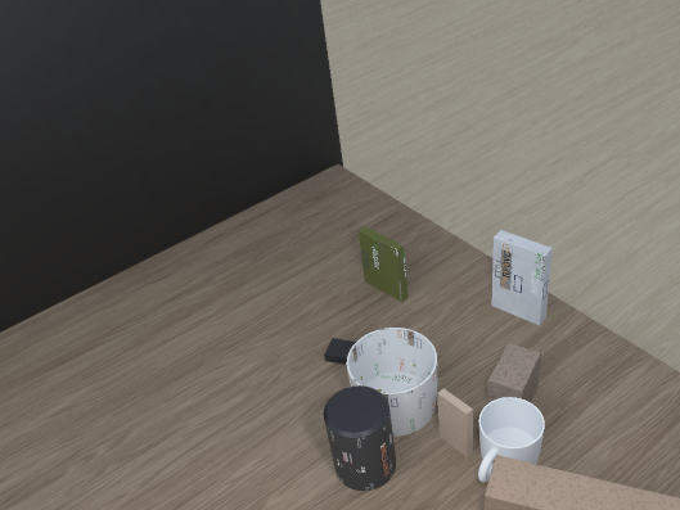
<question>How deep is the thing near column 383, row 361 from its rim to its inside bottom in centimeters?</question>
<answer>7.8</answer>
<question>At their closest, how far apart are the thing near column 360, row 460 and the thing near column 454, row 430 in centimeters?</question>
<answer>6.2</answer>
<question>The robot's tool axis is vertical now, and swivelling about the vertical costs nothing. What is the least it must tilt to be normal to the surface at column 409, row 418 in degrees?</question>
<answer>86</answer>
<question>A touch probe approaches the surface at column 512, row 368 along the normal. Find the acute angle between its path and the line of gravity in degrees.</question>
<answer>0</answer>
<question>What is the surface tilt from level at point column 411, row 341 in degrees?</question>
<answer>89</answer>
